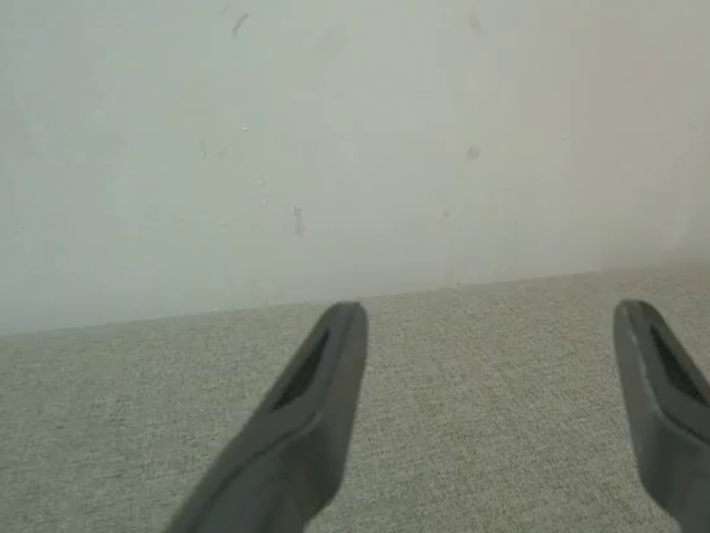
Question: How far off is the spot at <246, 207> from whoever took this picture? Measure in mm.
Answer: roughly 460 millimetres

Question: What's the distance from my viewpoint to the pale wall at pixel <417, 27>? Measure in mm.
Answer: roughly 419 millimetres

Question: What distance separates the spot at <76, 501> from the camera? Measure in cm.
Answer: roughly 21.9 centimetres

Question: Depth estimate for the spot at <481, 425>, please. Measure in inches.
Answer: roughly 9.4 inches

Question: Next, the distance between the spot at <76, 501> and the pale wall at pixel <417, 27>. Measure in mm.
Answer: roughly 328 millimetres

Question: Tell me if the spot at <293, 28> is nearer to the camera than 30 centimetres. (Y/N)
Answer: N

